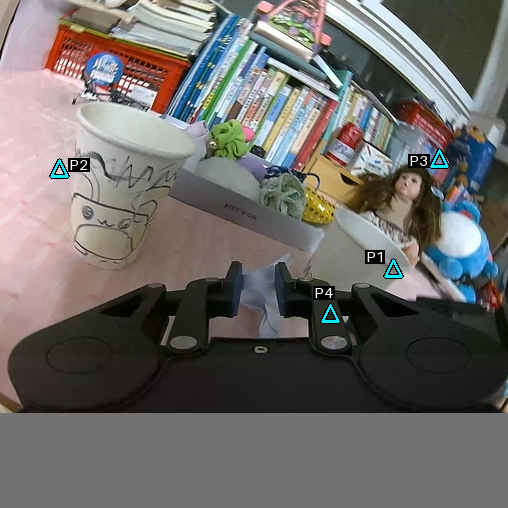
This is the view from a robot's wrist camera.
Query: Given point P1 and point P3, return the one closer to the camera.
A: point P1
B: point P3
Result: A: point P1
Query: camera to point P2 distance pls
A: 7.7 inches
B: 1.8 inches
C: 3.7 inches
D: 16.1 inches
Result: A: 7.7 inches
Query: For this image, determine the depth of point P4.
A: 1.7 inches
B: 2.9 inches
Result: B: 2.9 inches
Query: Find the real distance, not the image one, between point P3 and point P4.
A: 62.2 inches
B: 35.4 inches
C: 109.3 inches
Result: B: 35.4 inches
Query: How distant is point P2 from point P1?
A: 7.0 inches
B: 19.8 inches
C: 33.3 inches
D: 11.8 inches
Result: D: 11.8 inches
